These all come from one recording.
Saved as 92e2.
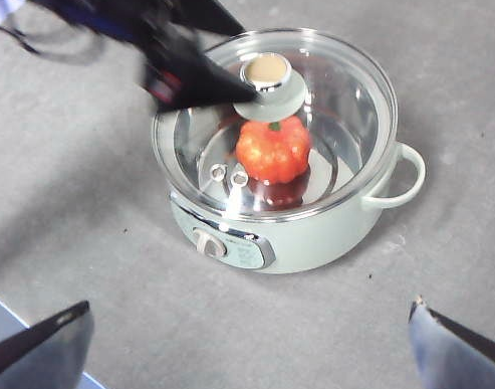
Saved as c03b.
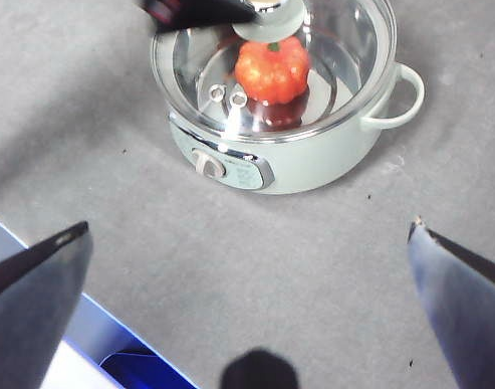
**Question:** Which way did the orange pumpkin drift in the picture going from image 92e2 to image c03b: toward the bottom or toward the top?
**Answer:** toward the top

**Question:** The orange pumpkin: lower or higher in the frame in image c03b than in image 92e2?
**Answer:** higher

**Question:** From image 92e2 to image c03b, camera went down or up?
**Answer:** down

